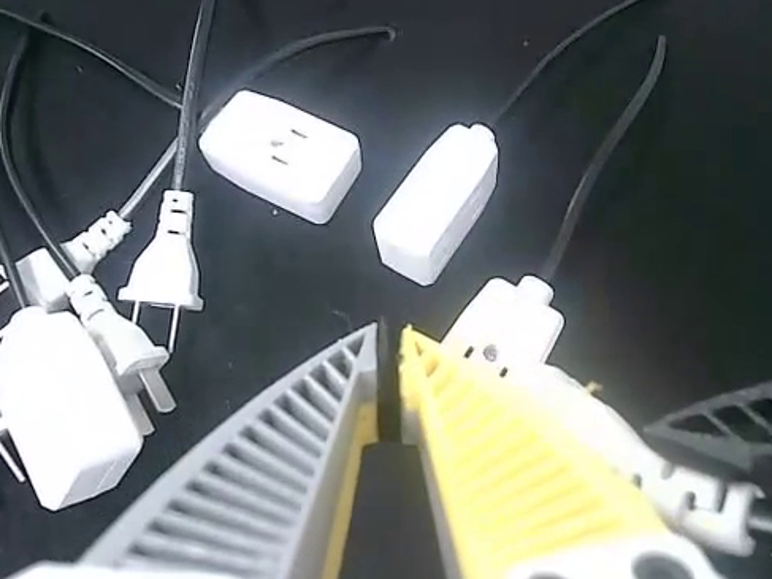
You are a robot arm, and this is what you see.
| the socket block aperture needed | 3.3 cm |
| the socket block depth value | 24.3 cm |
